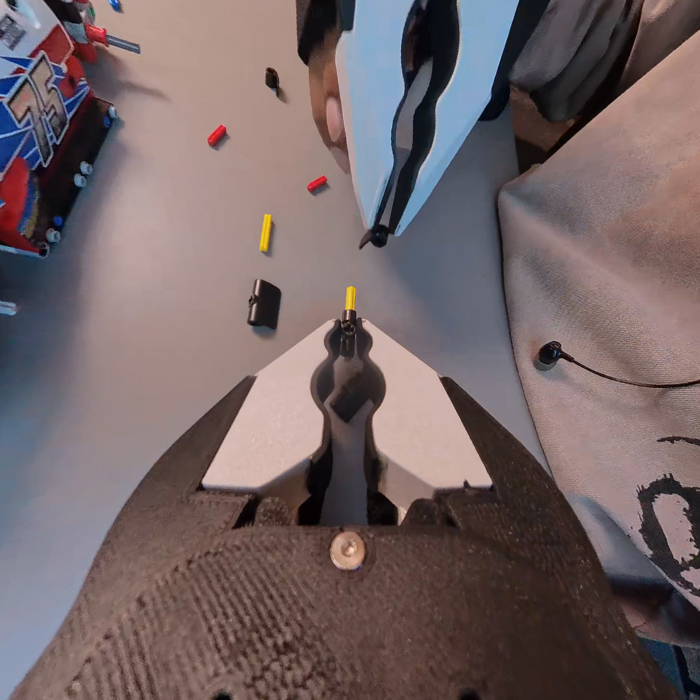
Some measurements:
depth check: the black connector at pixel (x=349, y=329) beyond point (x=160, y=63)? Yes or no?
No.
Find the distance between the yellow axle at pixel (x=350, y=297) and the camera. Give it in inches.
The camera is 6.1 in from the yellow axle at pixel (x=350, y=297).
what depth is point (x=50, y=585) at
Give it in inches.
Approximately 4.1 in.
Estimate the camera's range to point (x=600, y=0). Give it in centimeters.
Around 22.1 cm.
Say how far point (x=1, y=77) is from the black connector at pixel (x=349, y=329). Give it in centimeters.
~16.4 cm
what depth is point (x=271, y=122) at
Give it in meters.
It's roughly 0.195 m from the lens.
